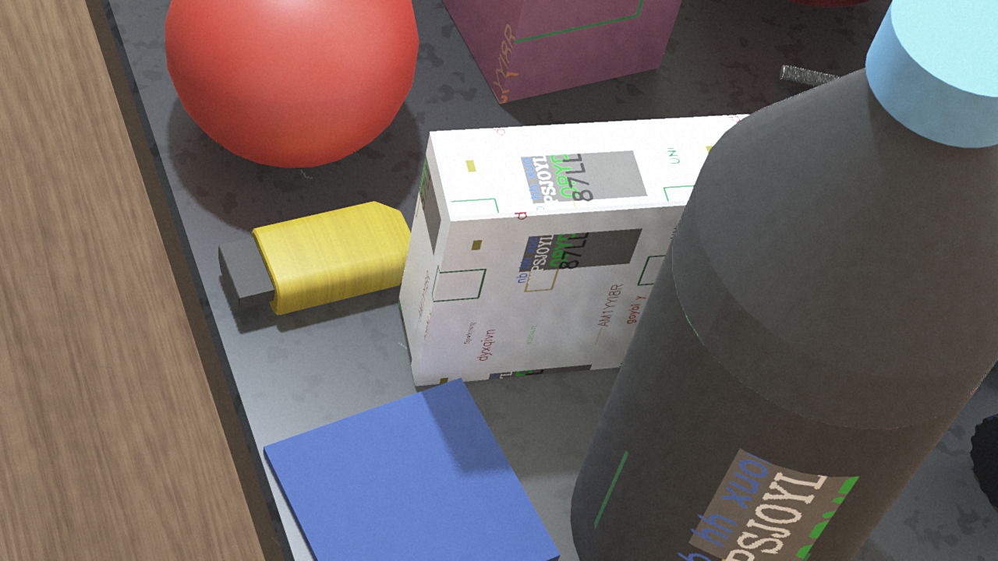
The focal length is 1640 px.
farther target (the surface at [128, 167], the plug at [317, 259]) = the surface at [128, 167]
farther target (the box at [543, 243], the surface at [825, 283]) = the box at [543, 243]
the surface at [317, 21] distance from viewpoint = 428 millimeters
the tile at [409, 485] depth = 417 millimeters
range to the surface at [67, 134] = 1372 millimeters
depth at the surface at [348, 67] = 432 millimeters
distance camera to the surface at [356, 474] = 417 millimeters
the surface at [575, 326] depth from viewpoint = 429 millimeters
